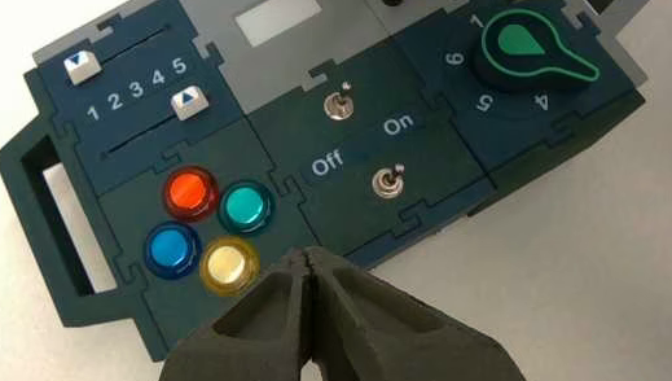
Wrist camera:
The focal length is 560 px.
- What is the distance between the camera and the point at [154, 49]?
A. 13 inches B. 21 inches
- A. 13 inches
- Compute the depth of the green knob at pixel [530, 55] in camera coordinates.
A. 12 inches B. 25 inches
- A. 12 inches
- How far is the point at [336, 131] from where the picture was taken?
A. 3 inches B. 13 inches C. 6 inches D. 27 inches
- B. 13 inches
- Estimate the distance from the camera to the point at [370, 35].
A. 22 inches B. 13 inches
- B. 13 inches
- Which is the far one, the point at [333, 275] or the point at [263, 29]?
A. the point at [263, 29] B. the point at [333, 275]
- A. the point at [263, 29]
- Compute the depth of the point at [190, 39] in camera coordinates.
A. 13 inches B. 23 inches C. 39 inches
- A. 13 inches
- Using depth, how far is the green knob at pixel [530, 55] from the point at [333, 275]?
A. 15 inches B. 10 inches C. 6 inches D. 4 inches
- B. 10 inches
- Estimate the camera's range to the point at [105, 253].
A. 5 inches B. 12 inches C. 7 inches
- B. 12 inches
